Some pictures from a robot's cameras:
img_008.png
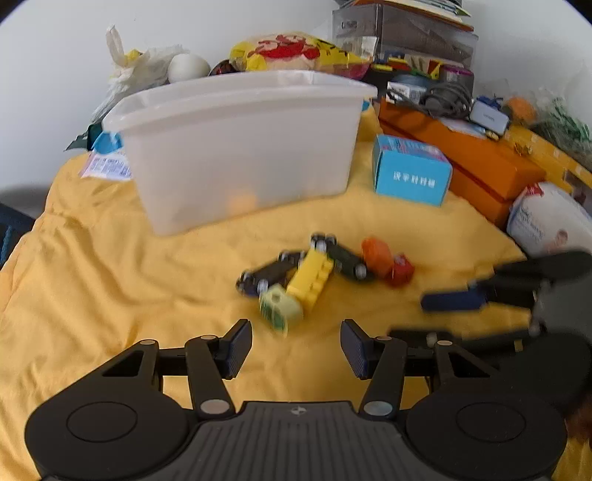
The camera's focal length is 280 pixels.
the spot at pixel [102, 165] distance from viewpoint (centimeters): 33.4
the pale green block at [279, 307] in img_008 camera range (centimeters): 18.2
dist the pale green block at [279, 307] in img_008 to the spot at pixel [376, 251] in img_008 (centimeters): 9.3
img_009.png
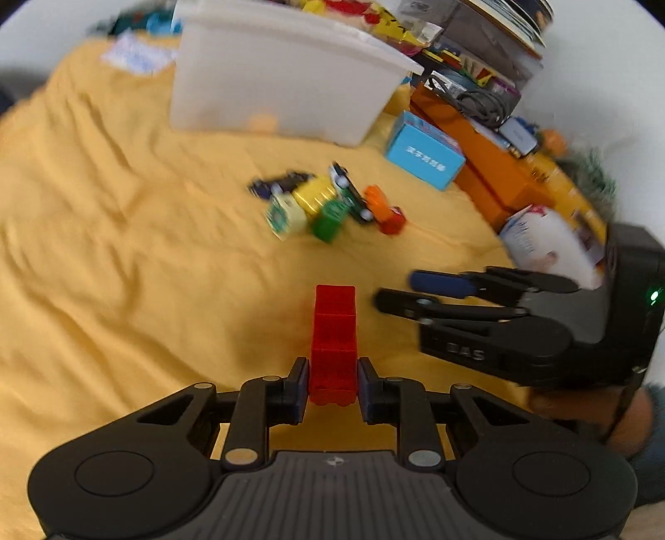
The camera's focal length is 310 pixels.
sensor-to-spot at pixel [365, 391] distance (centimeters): 10.6
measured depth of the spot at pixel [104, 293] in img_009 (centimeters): 14.1
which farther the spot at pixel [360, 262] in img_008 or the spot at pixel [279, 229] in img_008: spot at pixel [279, 229] in img_008
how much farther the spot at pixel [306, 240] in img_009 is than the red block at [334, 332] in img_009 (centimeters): 8.2
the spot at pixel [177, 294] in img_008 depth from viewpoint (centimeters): 20.7
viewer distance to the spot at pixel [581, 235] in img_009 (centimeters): 40.5
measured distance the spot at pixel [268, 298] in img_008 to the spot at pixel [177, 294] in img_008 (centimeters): 7.8
